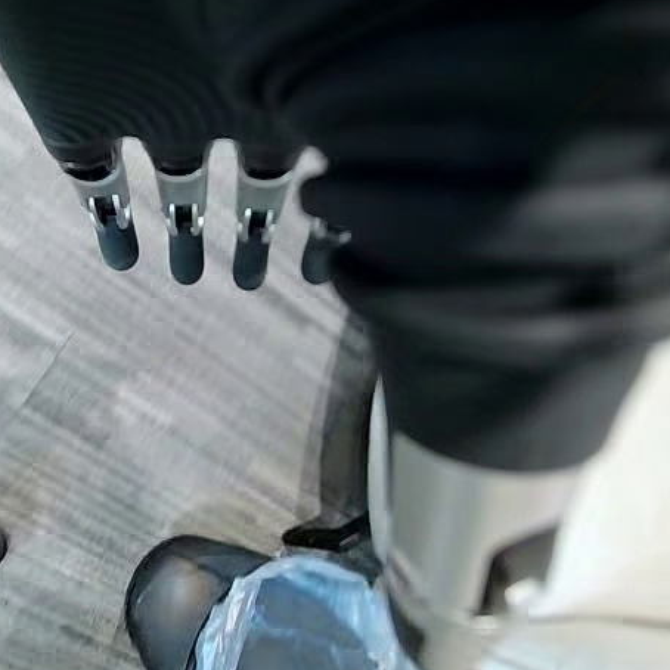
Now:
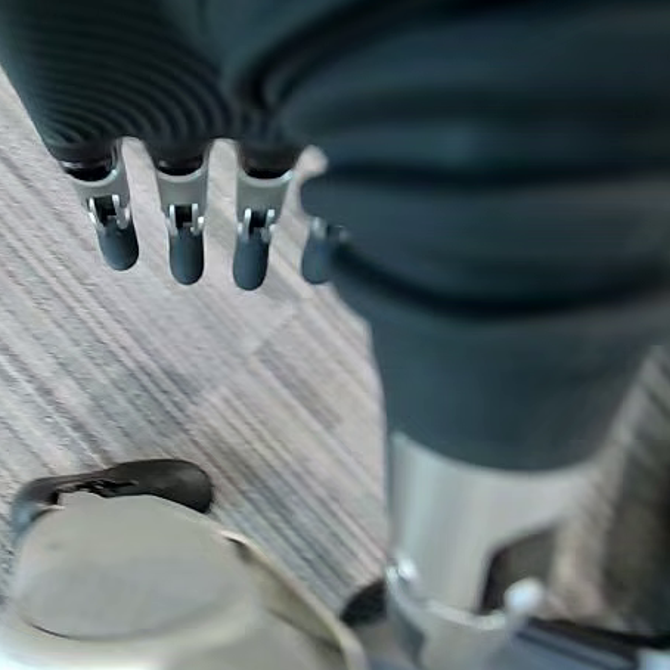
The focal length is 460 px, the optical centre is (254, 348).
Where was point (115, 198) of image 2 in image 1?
on the gripper
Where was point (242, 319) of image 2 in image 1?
out of view
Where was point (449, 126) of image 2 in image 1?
on the gripper
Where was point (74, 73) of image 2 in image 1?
on the gripper
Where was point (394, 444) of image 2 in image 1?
on the gripper
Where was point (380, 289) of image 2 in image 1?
on the gripper
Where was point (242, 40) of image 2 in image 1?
on the gripper
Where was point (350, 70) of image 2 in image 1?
on the gripper
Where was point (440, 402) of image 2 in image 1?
on the gripper
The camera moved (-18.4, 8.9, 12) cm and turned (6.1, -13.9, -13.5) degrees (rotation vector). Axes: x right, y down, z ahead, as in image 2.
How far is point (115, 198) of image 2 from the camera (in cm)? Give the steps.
Same point in image 1: it moves with the camera, so can't triangulate
Estimated depth ~ 16.1 cm
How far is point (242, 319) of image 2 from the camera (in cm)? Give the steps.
Same point in image 1: out of view, so can't triangulate
Estimated depth ~ 45.7 cm
